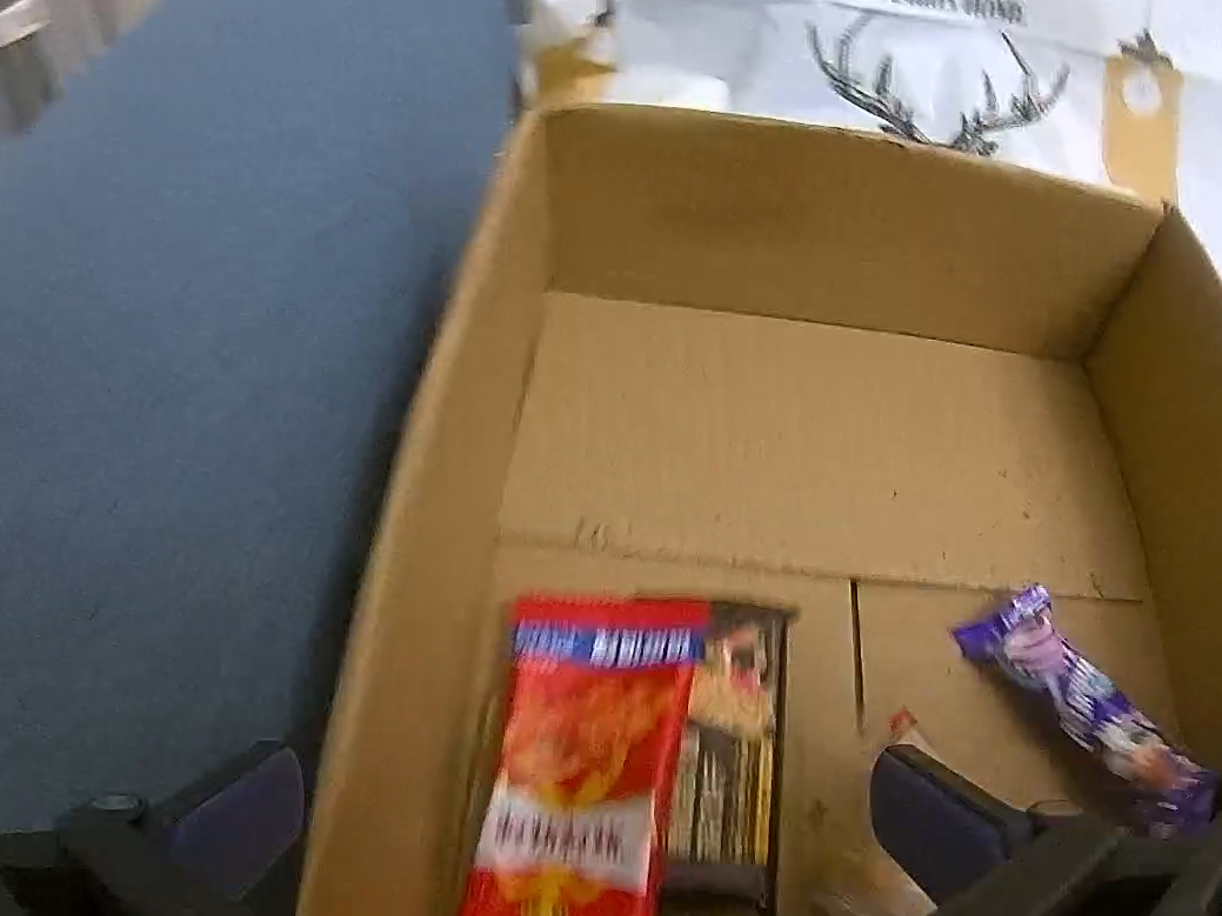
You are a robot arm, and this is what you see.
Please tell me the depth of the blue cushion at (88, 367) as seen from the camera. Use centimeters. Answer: 19.8 cm.
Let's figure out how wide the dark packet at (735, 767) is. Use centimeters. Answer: 3.1 cm.
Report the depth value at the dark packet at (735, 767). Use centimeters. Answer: 25.7 cm.
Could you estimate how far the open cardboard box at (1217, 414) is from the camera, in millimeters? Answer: 269 mm.
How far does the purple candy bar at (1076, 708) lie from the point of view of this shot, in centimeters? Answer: 26.1 cm.
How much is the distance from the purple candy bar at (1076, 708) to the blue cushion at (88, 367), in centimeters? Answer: 31.9 cm.
